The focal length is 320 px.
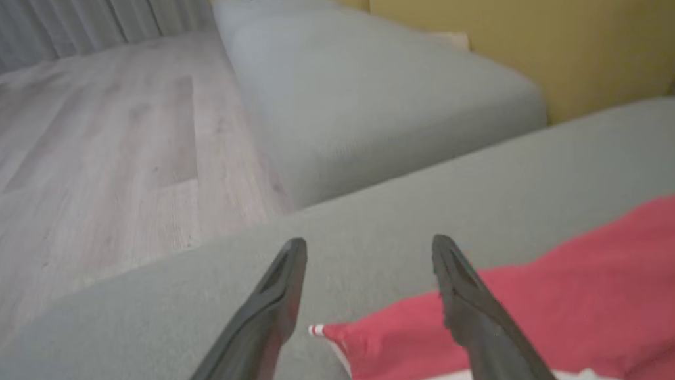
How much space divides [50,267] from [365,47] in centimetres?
104.0

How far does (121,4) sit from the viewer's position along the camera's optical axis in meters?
2.92

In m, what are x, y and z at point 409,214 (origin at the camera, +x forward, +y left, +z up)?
(0.346, -0.078, -0.027)

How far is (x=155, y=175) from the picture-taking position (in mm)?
1221

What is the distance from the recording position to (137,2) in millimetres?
2957

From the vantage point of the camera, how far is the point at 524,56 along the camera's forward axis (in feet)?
2.46

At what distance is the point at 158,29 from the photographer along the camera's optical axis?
122.93 inches

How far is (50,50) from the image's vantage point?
293.1 cm

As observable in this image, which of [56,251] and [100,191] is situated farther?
[100,191]

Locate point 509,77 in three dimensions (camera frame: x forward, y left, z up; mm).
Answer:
(693, -377, 249)

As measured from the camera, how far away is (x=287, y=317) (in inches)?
3.27

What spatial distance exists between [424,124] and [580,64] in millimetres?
369

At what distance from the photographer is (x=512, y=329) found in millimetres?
64

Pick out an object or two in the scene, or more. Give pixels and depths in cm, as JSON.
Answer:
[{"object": "yellow wall", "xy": [538, 27], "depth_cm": 69.4}]

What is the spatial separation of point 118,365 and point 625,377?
0.37 metres

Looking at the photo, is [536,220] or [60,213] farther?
[60,213]

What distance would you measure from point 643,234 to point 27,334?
1.938 feet

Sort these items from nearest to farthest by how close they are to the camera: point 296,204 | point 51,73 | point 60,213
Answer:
point 296,204, point 60,213, point 51,73
